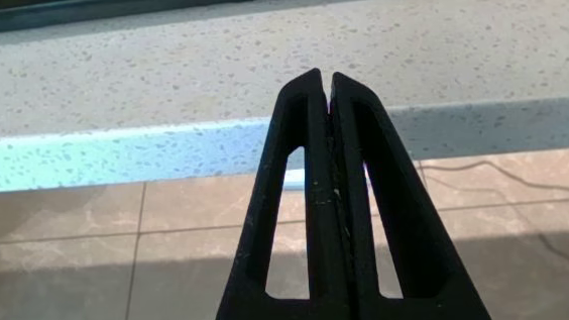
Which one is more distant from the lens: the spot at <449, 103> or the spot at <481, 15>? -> the spot at <481, 15>
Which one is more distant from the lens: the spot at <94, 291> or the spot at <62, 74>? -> the spot at <94, 291>
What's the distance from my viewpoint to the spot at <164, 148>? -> 0.338 m
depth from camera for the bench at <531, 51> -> 0.370 m
